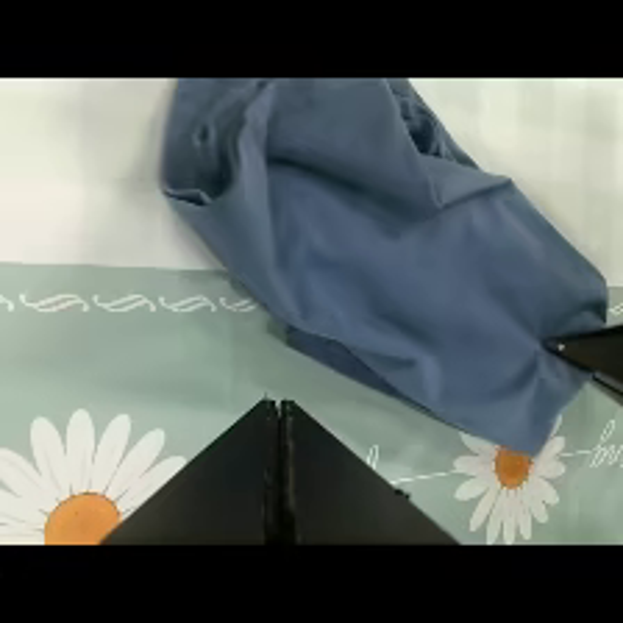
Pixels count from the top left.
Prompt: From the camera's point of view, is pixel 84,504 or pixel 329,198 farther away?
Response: pixel 329,198

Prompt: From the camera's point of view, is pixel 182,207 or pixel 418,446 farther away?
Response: pixel 418,446

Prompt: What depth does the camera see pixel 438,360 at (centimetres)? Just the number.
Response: 42.6

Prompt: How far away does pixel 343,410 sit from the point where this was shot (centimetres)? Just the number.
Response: 41.2

